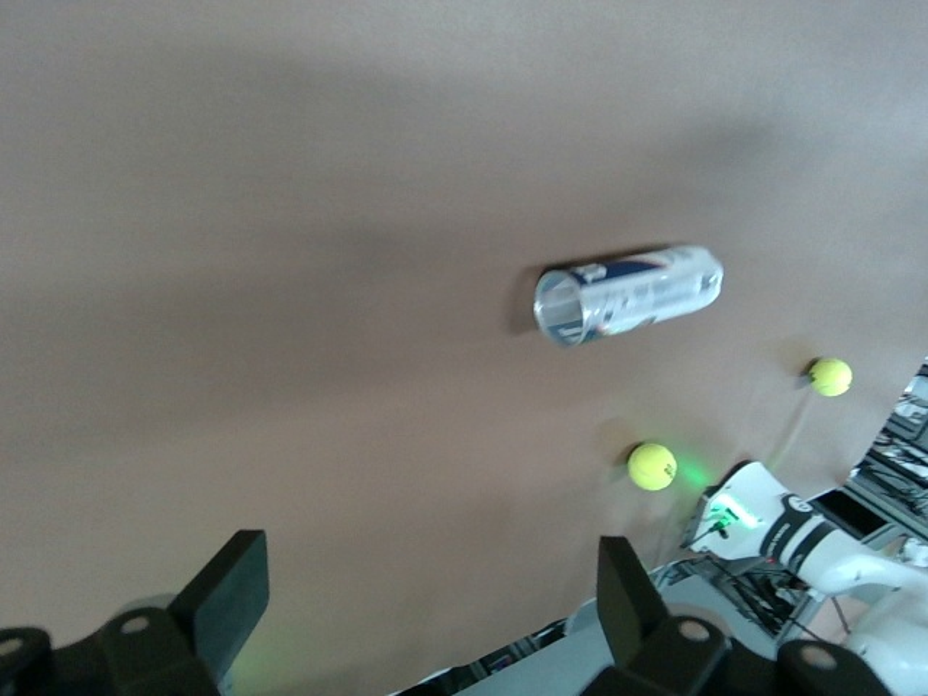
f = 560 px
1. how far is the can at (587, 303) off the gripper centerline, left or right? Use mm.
right by 126 millimeters
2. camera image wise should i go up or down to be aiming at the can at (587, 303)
up
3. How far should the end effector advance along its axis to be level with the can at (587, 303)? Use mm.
approx. 392 millimeters
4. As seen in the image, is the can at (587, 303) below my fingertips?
no
